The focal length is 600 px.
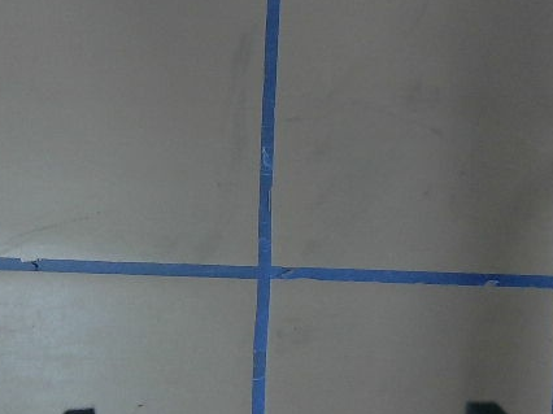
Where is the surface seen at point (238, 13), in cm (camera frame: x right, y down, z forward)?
(-3.0, -14.9, 46.3)

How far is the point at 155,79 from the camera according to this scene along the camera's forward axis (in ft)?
1.512

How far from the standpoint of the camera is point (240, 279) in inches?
18.69

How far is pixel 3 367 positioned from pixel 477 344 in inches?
14.77

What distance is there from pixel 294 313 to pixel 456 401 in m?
0.147

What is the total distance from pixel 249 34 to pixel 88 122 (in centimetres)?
14.2

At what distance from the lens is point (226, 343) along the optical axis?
1.564ft

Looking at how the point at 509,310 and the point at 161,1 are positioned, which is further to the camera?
the point at 509,310

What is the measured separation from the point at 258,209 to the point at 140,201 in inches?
3.64

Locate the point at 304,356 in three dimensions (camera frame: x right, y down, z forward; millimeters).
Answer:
(22, 118, 482)

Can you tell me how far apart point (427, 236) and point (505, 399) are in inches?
5.69

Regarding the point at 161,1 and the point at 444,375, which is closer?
the point at 161,1

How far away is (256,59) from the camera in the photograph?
46.6 centimetres

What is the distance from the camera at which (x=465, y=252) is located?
486 mm

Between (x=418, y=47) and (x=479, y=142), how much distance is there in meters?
0.088

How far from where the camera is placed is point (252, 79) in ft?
1.531

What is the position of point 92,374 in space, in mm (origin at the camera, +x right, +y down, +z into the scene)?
(-145, 133, 470)

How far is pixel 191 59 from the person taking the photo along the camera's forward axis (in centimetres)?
46.2

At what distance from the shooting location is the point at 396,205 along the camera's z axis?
48.0 centimetres

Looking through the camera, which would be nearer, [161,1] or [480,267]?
[161,1]

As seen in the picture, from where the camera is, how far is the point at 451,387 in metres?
0.491
